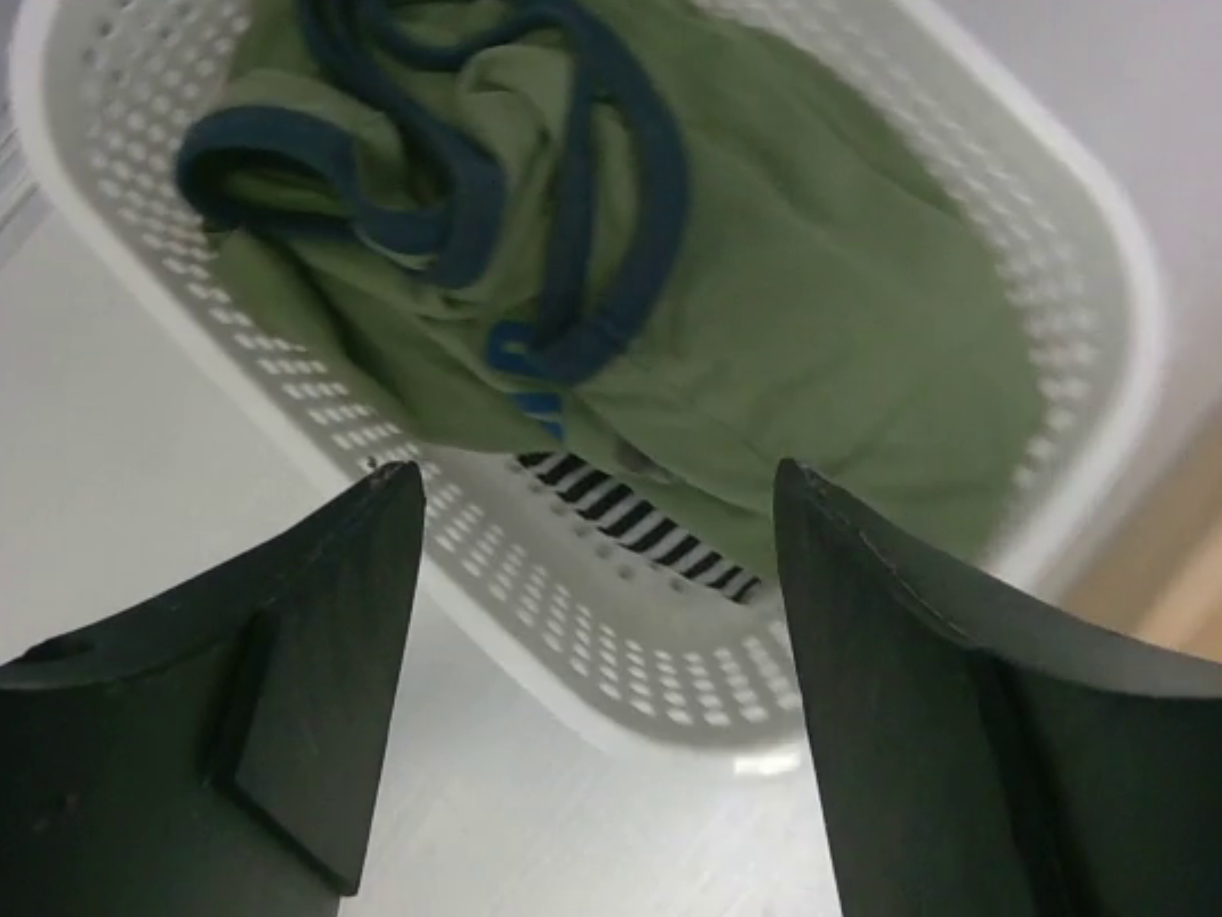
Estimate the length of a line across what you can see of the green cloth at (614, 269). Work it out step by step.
Physical size ≈ 17.3 cm
Opposite edges: (532, 451), (728, 19)
Size in pixels = √((728 − 532)² + (451 − 19)²) = 474 px
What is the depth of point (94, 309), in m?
0.361
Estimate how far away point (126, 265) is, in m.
0.272
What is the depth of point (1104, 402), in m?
0.274
